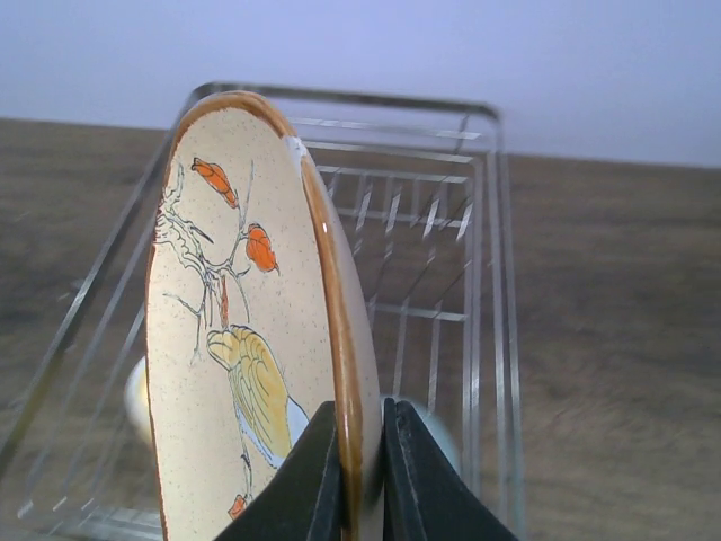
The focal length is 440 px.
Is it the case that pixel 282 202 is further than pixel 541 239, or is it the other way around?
pixel 541 239

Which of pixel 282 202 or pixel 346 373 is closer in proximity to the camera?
pixel 346 373

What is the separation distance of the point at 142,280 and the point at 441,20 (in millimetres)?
391

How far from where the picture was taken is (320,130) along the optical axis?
539 millimetres

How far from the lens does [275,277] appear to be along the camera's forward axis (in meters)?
0.136

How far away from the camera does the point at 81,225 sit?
48.8cm

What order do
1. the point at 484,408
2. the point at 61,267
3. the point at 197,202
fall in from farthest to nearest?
1. the point at 61,267
2. the point at 484,408
3. the point at 197,202

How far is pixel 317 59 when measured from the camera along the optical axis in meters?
0.464

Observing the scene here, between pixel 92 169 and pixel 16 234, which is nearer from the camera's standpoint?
pixel 16 234

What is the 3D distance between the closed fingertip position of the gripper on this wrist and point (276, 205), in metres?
0.069

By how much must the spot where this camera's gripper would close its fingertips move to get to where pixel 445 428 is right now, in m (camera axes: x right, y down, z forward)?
(0.072, 0.099, 0.275)

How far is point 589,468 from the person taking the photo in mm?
354

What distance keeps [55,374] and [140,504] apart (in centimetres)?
14.8

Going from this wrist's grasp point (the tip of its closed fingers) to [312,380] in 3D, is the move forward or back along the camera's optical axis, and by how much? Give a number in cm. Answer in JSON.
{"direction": "forward", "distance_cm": 2.6}

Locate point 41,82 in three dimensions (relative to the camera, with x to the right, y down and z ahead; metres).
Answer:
(-0.387, -0.229, 0.530)

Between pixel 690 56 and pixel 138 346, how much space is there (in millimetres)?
598

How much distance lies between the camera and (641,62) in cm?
43.1

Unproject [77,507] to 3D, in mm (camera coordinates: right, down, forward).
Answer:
(-220, 186, 341)

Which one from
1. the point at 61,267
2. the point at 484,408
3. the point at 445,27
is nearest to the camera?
the point at 484,408

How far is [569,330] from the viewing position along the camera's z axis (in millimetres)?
418

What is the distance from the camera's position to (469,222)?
0.486 meters

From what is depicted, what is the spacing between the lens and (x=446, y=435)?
13.96 inches

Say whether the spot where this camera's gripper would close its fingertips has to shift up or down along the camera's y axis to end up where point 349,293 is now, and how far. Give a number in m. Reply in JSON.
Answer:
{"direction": "up", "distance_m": 0.030}

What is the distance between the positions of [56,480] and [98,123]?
0.440m

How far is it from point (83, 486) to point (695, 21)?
66.0cm

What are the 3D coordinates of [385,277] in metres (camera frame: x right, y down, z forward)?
(0.028, 0.008, 0.451)

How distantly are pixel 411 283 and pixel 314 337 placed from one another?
33.4 cm
